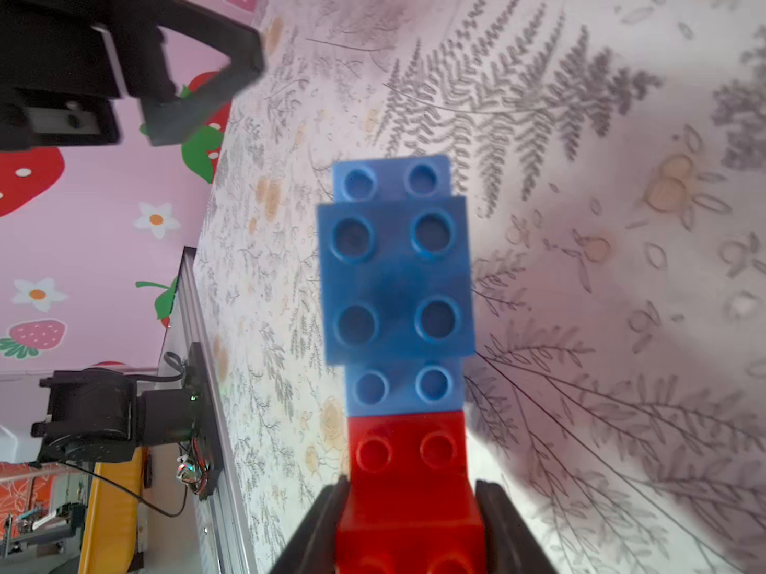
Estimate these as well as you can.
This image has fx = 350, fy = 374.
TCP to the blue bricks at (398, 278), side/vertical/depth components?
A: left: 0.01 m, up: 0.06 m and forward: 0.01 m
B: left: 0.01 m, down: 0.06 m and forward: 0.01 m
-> A
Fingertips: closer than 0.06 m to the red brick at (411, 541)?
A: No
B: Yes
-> B
